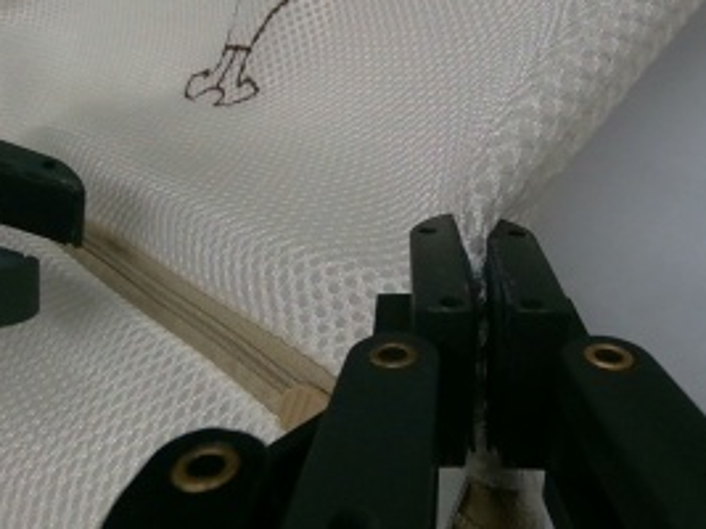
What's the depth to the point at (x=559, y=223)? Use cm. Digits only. 16.3
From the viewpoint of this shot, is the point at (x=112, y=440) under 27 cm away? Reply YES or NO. YES
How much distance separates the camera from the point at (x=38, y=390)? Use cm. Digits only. 17.3
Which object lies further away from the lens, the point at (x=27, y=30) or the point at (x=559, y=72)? point at (x=27, y=30)
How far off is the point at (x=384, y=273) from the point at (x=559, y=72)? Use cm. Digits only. 6.1
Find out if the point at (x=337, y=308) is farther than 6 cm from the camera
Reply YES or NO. YES
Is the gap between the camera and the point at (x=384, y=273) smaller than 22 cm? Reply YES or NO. YES
